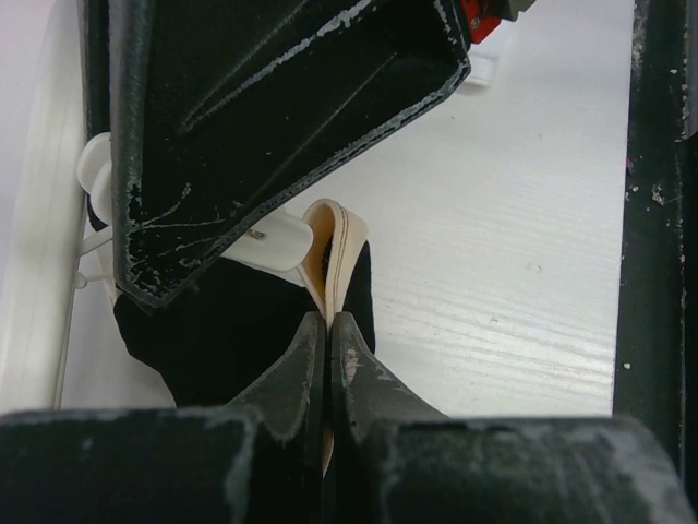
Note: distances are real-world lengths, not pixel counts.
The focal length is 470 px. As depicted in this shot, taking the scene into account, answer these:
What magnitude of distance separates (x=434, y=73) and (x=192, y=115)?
0.05 meters

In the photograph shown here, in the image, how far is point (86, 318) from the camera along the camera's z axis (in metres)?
0.25

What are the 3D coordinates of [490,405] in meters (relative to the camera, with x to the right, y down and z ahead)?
(0.072, 0.073, 0.241)

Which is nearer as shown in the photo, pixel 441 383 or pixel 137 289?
pixel 137 289

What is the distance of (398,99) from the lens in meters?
0.09

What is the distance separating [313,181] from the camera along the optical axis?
0.323 ft

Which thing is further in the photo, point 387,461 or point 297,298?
point 297,298

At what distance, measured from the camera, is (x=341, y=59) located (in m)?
0.09

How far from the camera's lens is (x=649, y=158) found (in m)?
0.30

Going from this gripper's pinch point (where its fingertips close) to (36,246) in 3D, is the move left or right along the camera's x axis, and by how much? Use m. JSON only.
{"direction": "left", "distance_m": 0.059}

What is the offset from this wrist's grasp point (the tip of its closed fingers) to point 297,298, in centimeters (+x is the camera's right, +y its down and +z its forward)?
(-2.1, 0.0, 9.4)

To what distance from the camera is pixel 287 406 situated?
0.08 m

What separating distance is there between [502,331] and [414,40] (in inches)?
7.62

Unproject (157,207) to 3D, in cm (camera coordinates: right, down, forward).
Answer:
(-3.6, -1.0, 8.6)

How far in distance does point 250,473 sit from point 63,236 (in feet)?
0.28

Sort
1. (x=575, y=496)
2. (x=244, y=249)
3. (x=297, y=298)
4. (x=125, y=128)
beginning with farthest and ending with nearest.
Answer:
(x=297, y=298), (x=244, y=249), (x=125, y=128), (x=575, y=496)

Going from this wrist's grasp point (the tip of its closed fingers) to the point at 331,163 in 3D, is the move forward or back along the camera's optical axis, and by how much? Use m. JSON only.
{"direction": "back", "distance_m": 0.053}

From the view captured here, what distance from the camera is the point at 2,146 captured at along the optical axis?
0.931 feet

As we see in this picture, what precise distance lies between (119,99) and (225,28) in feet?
0.07

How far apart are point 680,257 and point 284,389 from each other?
287 millimetres

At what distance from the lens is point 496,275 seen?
0.861 feet

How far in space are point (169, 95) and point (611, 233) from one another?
0.866 ft

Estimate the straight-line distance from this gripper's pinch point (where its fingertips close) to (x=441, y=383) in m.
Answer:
0.12

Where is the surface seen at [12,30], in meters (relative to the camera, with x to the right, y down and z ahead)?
(-0.228, -0.157, 0.311)

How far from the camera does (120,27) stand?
67mm

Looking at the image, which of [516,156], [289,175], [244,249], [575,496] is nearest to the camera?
[575,496]

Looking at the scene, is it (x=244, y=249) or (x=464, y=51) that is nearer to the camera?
(x=464, y=51)
